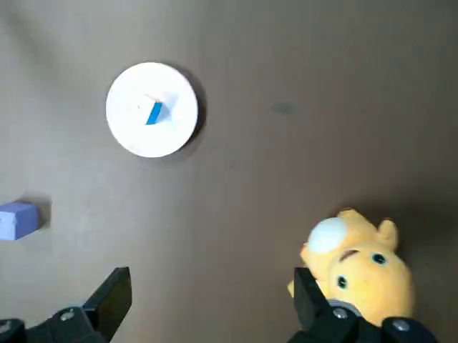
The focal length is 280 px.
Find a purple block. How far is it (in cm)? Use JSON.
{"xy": [16, 219], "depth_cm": 56.4}
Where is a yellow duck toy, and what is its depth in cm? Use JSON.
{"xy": [362, 269], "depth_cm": 37.5}
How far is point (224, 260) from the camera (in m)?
0.61
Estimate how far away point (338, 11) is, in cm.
51.8
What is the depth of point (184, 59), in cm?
54.9
